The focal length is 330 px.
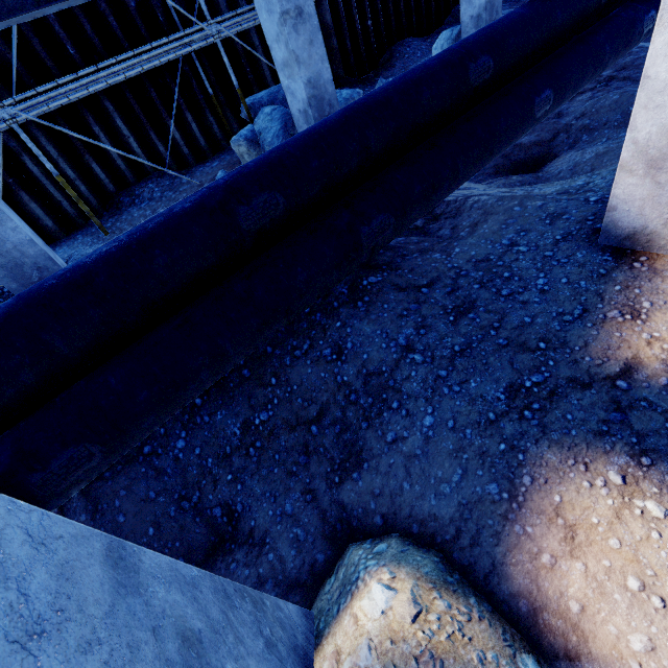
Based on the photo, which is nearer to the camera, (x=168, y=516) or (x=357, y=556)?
(x=357, y=556)

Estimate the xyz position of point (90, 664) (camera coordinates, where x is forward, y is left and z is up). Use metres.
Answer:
(0.79, 0.58, -0.78)

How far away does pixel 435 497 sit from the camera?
2.81m

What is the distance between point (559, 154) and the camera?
7348mm

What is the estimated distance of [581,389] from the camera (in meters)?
2.75

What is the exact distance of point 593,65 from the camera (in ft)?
15.9

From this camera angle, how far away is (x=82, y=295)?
7.82 feet

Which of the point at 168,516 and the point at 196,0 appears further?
the point at 196,0

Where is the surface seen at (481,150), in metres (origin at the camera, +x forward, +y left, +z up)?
(3.97, -1.76, 2.18)

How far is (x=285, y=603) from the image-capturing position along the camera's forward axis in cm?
222

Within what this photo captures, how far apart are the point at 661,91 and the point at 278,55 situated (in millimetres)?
5061

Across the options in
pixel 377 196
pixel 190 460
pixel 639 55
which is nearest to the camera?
pixel 377 196

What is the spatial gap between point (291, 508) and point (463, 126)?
467 centimetres

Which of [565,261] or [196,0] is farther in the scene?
[196,0]

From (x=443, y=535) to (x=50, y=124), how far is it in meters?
8.21

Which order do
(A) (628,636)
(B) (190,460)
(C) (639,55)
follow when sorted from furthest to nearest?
(C) (639,55) → (B) (190,460) → (A) (628,636)

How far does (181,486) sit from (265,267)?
2596 mm

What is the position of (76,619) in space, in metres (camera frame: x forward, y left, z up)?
(0.84, 0.65, -0.72)

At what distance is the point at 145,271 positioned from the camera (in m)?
2.54

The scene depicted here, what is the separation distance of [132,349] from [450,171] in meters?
3.69

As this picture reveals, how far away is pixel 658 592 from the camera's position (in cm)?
200

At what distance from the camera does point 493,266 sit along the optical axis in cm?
384

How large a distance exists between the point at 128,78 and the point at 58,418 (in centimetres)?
837
